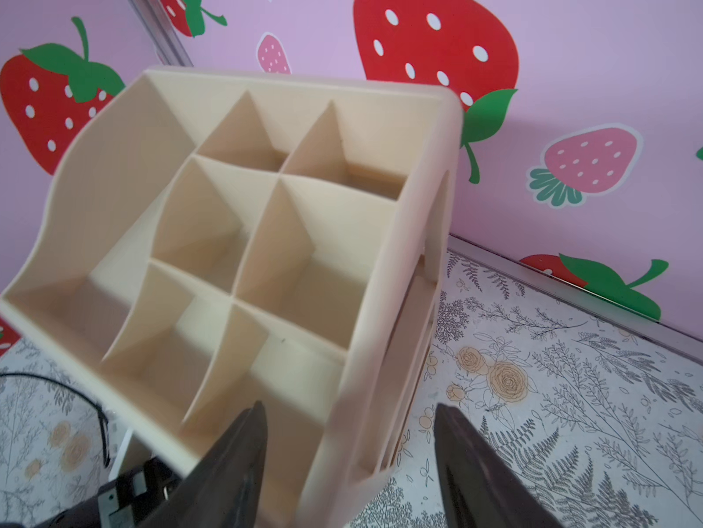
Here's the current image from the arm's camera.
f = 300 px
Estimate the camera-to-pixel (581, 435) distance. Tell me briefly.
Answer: About 291 mm.
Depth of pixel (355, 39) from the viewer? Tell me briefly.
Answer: About 322 mm.
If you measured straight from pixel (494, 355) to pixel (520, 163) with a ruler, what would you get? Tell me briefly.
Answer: roughly 197 mm
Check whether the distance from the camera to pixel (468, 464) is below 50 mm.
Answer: No.
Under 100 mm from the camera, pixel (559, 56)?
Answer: No.
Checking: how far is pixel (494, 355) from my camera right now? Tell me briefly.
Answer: It's roughly 340 mm from the lens.
